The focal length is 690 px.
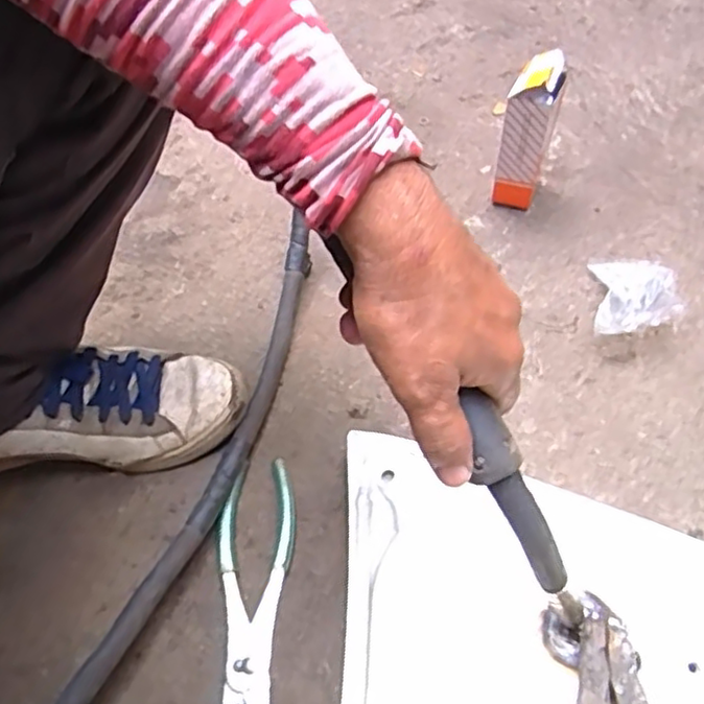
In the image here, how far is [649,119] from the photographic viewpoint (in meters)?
0.75

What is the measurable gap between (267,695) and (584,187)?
0.55 meters

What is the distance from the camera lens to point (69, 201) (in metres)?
0.39

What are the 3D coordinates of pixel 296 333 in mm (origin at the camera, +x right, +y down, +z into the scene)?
(-51, -17, 634)

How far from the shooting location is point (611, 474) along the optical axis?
530 millimetres

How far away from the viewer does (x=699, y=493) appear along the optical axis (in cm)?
51.9

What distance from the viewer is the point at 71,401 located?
0.51m

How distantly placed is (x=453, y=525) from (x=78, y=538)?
0.29 metres

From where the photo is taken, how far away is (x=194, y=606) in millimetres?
496

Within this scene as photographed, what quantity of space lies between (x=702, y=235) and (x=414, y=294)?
0.50 meters

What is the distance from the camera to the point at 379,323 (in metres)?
0.28

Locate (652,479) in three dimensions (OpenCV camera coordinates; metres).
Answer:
(0.231, 0.098, 0.528)

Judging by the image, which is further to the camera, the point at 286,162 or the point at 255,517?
the point at 255,517

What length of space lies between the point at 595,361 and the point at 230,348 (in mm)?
321

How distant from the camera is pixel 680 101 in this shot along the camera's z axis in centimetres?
77.2

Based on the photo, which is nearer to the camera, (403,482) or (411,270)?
(411,270)

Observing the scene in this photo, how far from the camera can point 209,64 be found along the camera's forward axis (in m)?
0.25

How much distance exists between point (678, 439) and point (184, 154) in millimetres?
584

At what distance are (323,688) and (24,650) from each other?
0.697 ft

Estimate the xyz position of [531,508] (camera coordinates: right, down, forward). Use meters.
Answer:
(0.087, 0.076, 0.332)

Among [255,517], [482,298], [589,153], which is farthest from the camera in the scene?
[589,153]

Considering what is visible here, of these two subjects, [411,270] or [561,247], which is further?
[561,247]

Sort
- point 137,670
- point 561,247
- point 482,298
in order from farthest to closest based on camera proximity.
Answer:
point 561,247 → point 137,670 → point 482,298
